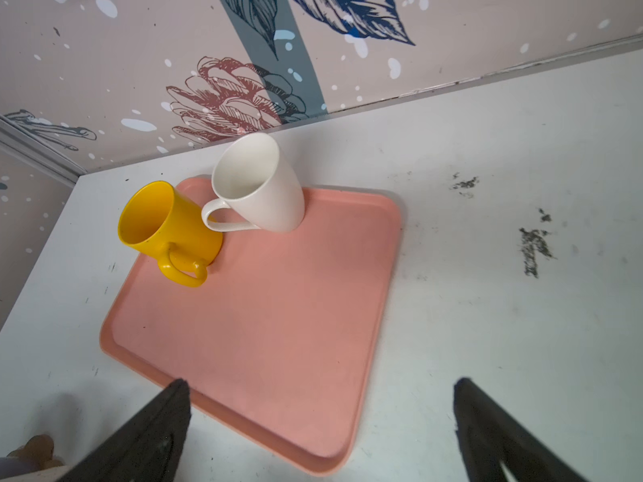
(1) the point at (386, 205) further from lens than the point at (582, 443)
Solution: Yes.
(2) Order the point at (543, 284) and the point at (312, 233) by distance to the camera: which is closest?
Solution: The point at (543, 284).
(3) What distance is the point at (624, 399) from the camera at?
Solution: 20.1 cm.
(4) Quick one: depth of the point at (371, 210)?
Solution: 32.9 cm.
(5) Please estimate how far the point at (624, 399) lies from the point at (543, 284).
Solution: 8.9 cm.
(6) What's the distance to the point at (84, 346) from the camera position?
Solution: 40.7 cm.
